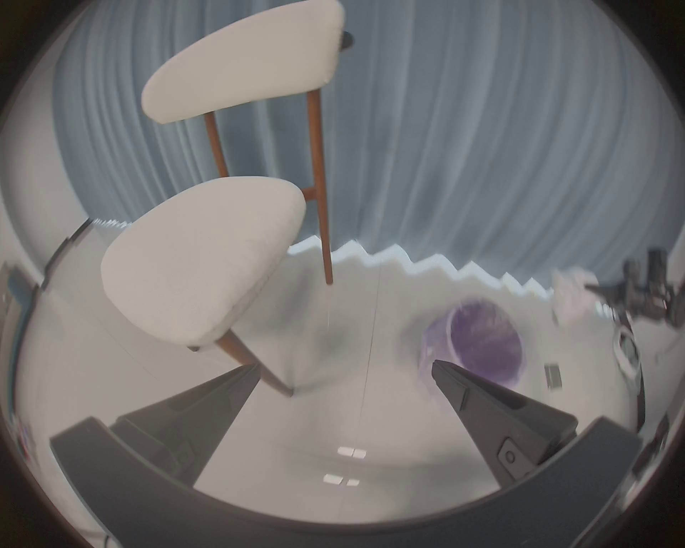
### How much distance separates the camera from the spot at (283,376), in cm? Don't use digits.
Fifty centimetres.

### Give me the range from the camera to the spot at (484,318). I need it in cm. Don't use digits.
Forty-one centimetres.

### does the spot at (382,157) sit further than 110 centimetres away from the lens
Reply YES or NO.
NO.

